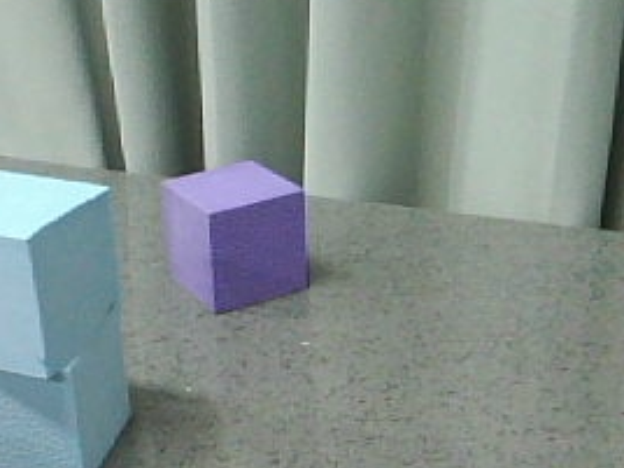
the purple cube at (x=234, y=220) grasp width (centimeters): 7.9
